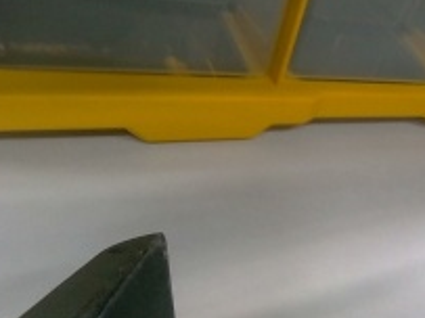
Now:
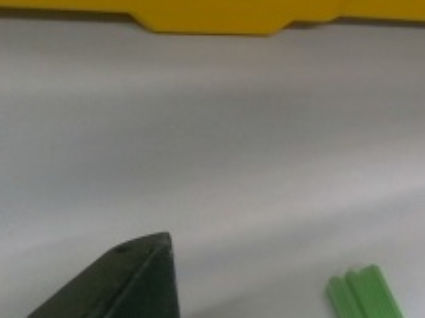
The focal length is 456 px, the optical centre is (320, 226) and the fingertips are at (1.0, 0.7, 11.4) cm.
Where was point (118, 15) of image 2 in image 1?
[116, 130]
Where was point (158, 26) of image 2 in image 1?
[149, 137]
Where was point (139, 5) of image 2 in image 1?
[132, 121]
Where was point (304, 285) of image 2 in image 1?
out of view
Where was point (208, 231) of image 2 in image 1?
out of view
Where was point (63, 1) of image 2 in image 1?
[68, 122]
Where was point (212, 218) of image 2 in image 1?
[195, 309]
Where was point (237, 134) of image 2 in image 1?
[220, 229]
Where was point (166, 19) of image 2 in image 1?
[157, 131]
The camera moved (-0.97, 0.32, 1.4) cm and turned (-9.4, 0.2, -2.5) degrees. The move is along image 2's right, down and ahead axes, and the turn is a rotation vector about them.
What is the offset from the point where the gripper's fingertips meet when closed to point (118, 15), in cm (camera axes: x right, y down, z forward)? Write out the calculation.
Match in image 1: (116, 130)
Lens distortion: small, but the parallax is too slight for a reliable depth
Depth ≈ 16.9 cm
Right of the camera = (x - centre x) × depth / focal length = (118 - 320) × 16.9 / 456 = -7.5 cm
Down from the camera = (y - centre y) × depth / focal length = (15 - 226) × 16.9 / 456 = -7.8 cm
Offset = (right, down, depth) - fingertips = (-7.5, -7.8, 16.9) - (1.0, 0.7, 11.4) = (-8.5, -8.5, 5.5) cm
Between the fingers? no
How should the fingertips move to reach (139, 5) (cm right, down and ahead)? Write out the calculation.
Match in image 1: (132, 121)
Lens distortion: small, but the parallax is too slight for a reliable depth
Depth ≈ 15.8 cm
Right of the camera = (x - centre x) × depth / focal length = (139 - 320) × 15.8 / 456 = -6.3 cm
Down from the camera = (y - centre y) × depth / focal length = (5 - 226) × 15.8 / 456 = -7.7 cm
Offset = (right, down, depth) - fingertips = (-6.3, -7.7, 15.8) - (1.0, 0.7, 11.4) = (-7.3, -8.4, 4.4) cm
Between the fingers? no
